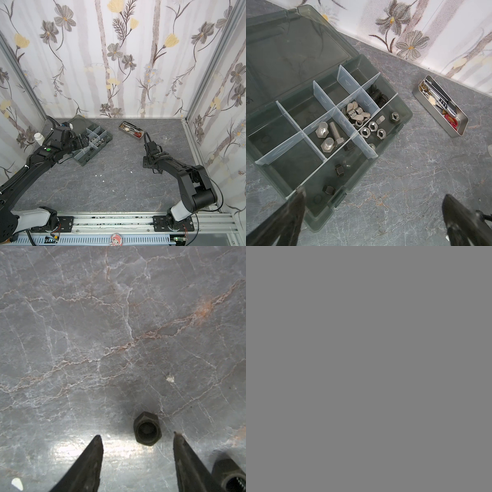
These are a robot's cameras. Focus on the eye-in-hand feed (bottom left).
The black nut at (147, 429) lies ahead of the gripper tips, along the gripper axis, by 0.017 m.
